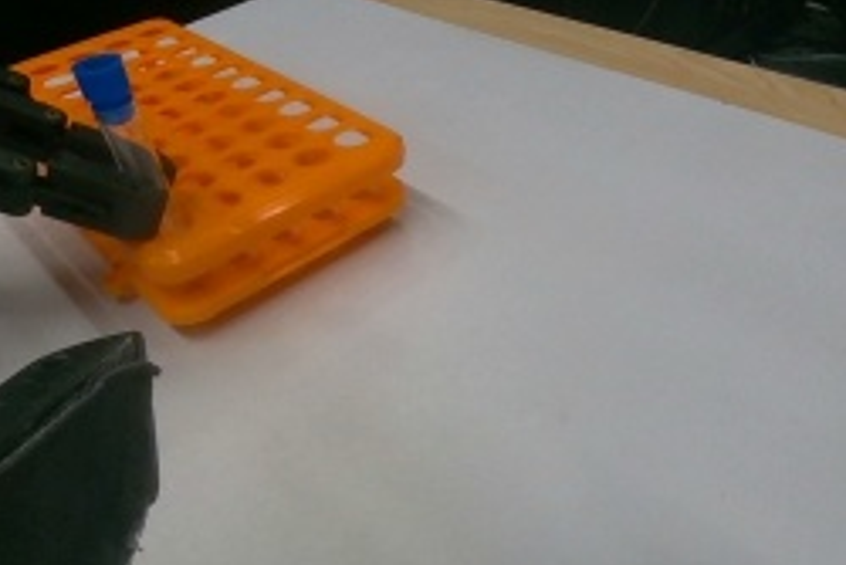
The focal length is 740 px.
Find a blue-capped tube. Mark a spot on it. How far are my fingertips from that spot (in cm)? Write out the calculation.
Where the fingertips would meet: pixel (490, 363), depth ≈ 11.2 cm
Blue-capped tube: pixel (103, 76), depth ≈ 23.5 cm
Forward = object depth - fingertip depth = 23.5 - 11.2 = 12.3 cm
Right of the fingertips ≈ -11.4 cm
Down from the fingertips ≈ -8.5 cm
Total distance = √(forward² + right² + down²) = √(12.3² + (-11.4)² + (-8.5)²) = 18.8 cm
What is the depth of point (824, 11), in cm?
194.8
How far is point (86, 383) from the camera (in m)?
0.07
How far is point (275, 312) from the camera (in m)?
0.31
